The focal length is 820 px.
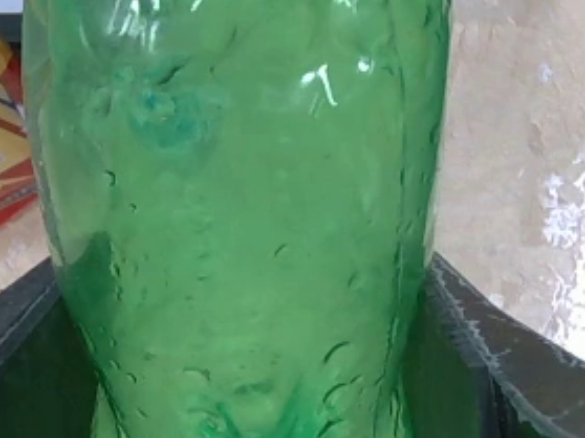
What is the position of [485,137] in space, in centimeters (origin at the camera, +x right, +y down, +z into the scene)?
(7.9, -3.4, 33.3)

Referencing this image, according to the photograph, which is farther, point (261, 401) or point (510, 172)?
point (510, 172)

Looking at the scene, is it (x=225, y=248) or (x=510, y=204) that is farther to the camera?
(x=510, y=204)

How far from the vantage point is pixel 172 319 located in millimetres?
101

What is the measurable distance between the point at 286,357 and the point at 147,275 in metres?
0.020

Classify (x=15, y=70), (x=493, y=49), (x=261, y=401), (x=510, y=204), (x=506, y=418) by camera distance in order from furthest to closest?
(x=493, y=49)
(x=510, y=204)
(x=15, y=70)
(x=261, y=401)
(x=506, y=418)

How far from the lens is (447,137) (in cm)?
33.4

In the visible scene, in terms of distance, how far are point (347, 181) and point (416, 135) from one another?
0.012m

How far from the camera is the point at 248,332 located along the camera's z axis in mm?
102

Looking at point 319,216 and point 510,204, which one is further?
point 510,204

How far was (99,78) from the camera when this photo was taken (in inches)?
3.42

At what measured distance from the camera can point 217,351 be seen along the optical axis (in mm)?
103

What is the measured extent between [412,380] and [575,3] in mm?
272

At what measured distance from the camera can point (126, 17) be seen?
3.30 inches

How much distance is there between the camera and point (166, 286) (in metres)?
0.098

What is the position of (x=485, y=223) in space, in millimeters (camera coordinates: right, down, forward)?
(75, 1, 321)

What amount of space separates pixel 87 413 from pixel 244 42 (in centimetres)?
7.0

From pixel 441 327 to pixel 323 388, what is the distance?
0.017 m

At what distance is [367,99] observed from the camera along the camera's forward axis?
0.091m

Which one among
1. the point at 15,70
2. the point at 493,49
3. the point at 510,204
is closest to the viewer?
the point at 15,70

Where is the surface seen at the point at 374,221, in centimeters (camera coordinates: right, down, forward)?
(1.0, 0.0, 10.0)

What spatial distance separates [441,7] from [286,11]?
24mm

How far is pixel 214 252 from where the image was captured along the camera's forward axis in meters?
0.096
